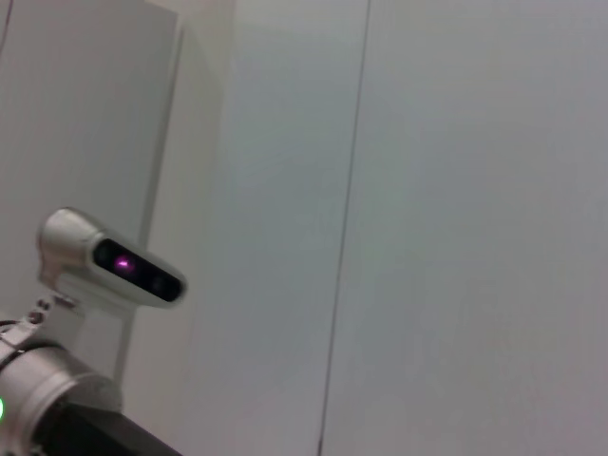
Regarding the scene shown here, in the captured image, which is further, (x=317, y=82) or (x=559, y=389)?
(x=317, y=82)

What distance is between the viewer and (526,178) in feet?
1.507

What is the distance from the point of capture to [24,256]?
42.75 inches

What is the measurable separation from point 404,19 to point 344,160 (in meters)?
0.159

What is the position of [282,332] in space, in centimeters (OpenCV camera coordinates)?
(-3.4, 12.3, 69.3)

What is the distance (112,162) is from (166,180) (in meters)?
0.155

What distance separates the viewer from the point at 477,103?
1.670ft

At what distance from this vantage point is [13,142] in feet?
3.515

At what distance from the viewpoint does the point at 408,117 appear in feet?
1.893

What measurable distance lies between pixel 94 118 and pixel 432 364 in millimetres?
895

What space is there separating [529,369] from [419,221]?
0.167m

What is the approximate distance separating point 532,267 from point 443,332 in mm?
100

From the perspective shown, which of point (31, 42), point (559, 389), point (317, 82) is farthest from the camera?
point (31, 42)

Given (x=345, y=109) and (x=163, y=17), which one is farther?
(x=163, y=17)

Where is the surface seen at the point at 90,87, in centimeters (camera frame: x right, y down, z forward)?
(-43.1, -27.9, 113.9)

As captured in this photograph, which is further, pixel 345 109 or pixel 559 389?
pixel 345 109

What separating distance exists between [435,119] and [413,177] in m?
0.058

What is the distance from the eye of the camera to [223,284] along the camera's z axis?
0.830 meters

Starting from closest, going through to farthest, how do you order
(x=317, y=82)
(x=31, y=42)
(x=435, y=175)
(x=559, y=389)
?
(x=559, y=389), (x=435, y=175), (x=317, y=82), (x=31, y=42)

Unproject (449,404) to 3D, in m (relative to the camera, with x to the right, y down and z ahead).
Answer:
(0.117, 0.147, 0.487)

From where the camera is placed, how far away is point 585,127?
426mm

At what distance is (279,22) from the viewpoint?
820 millimetres

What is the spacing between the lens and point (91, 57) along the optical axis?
114.1 cm
